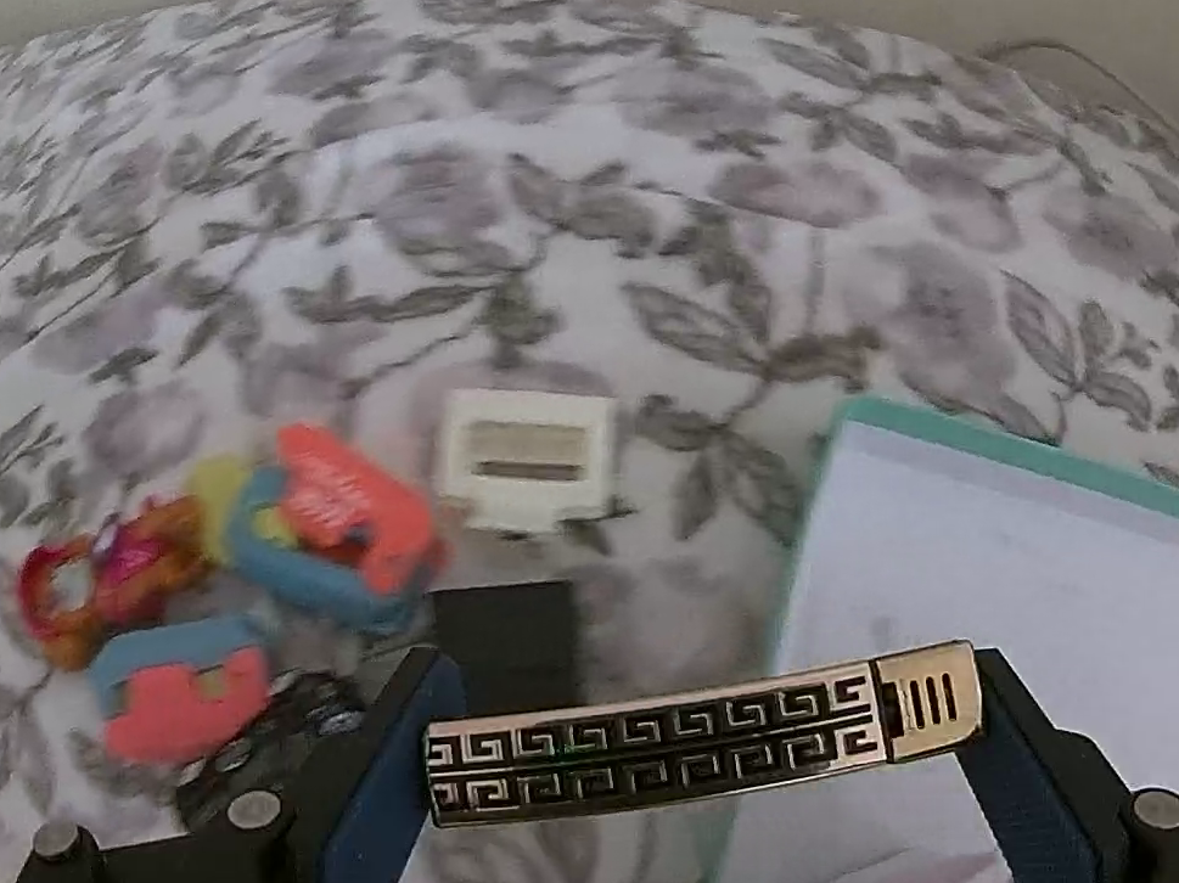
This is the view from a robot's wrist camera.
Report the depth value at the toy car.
Approx. 17.0 cm.
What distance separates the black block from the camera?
Approx. 19.1 cm.
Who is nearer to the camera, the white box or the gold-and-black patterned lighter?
The gold-and-black patterned lighter.
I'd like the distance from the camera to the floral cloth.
Approx. 28.7 cm.
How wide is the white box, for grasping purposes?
Approx. 5.6 cm.
